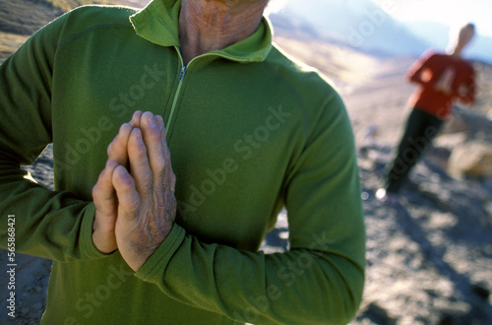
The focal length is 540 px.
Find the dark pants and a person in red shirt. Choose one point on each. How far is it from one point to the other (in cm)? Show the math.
Dark pants: pixel (411, 147), depth ≈ 470.1 cm
Person in red shirt: pixel (429, 106), depth ≈ 457.2 cm
Gap across the image ≈ 35.3 cm
Depth gap = 470.1 - 457.2 = 12.9 cm
Distance = √(gap across the image² + depth gap²) = √(35.3² + 12.9²) = 37.6 cm
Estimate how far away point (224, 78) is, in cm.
200.5
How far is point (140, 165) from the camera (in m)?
1.753
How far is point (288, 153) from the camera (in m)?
1.981
